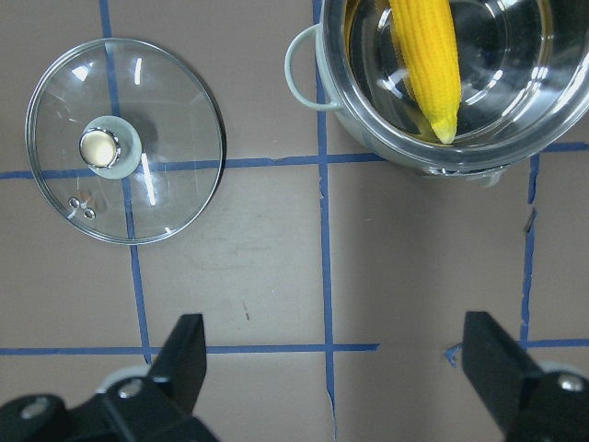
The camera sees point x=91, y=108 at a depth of 502 millimetres.
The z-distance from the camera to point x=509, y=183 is 490 millimetres.
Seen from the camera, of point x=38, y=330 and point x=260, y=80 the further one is point x=38, y=330.
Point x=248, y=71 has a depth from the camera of 484 millimetres.
